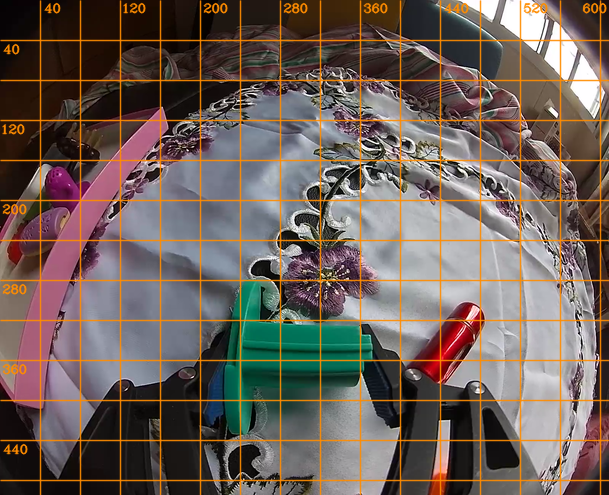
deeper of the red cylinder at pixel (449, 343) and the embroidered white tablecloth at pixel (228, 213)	the embroidered white tablecloth
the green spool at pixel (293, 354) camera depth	88 mm
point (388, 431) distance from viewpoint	99 mm
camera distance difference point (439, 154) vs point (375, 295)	94 mm
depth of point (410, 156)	220 mm
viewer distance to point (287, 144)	199 mm
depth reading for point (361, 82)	280 mm
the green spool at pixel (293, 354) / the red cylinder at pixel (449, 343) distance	89 mm
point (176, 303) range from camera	121 mm
